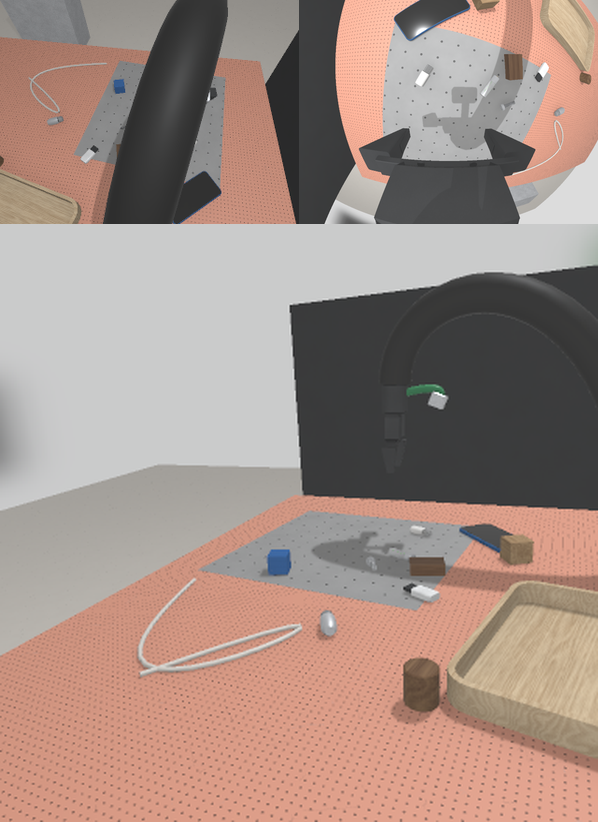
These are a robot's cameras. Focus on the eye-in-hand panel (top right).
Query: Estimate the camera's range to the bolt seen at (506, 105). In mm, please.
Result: 259 millimeters
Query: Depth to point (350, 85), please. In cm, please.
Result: 22.7 centimeters
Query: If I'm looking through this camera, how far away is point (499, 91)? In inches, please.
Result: 10.1 inches
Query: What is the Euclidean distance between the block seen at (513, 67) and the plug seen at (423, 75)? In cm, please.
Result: 18.1 centimeters
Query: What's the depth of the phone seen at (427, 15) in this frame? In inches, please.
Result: 7.0 inches
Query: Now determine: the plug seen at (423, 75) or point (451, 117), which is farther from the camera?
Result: point (451, 117)
